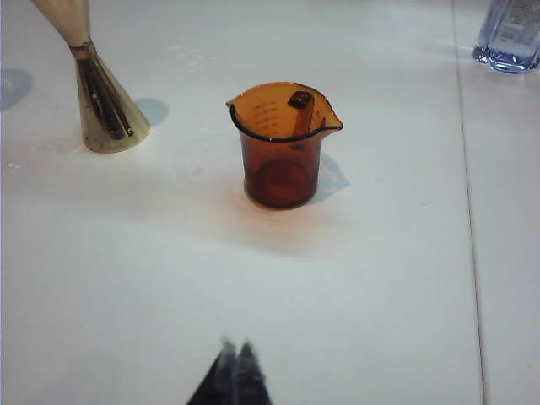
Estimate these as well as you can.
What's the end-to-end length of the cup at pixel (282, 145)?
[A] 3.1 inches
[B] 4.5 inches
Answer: A
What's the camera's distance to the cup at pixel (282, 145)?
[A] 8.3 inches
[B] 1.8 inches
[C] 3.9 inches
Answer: A
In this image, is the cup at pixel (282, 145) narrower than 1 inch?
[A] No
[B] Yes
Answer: A
